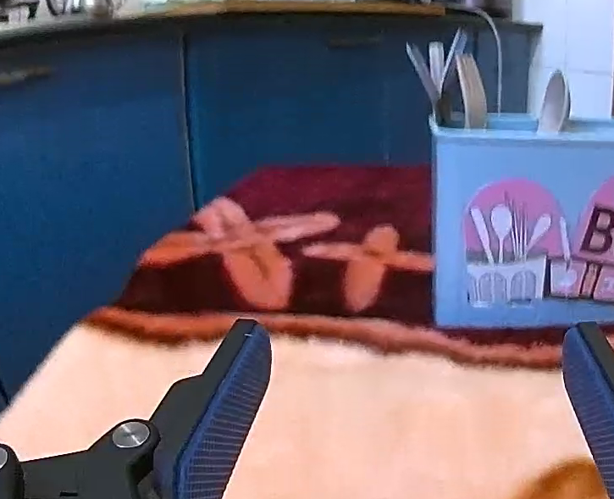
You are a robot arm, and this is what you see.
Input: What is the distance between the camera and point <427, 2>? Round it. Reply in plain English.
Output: Close to 119 cm.
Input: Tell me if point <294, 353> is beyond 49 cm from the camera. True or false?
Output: false
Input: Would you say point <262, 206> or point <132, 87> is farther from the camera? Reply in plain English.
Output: That would be point <132, 87>.
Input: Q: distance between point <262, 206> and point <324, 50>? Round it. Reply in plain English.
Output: I'd say 54 cm.
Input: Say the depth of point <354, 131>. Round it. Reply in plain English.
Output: It's about 101 cm away.
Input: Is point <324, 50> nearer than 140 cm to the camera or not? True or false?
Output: true
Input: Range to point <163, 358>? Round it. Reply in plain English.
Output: 27 cm or so.
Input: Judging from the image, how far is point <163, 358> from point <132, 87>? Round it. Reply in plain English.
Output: The distance is about 52 cm.
